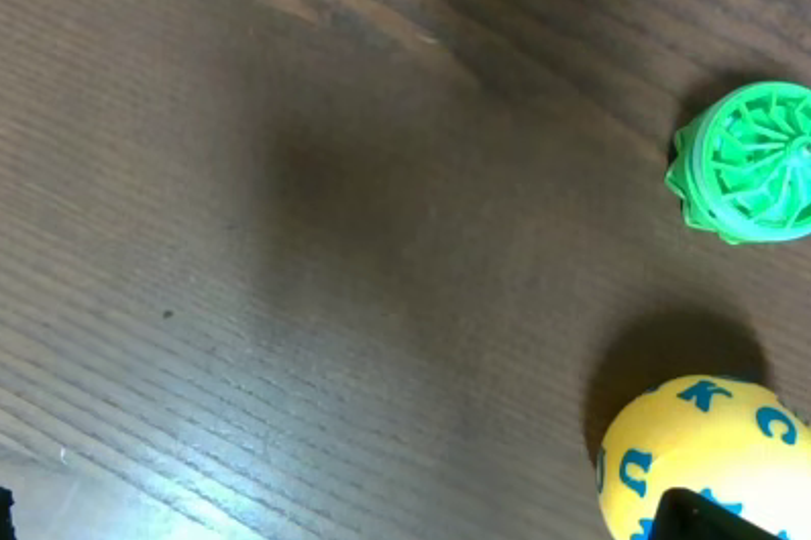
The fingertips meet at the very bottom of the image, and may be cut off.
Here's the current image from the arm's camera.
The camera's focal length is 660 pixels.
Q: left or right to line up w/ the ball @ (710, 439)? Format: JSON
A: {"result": "right"}
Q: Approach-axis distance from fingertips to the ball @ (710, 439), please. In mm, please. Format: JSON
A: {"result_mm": 72}
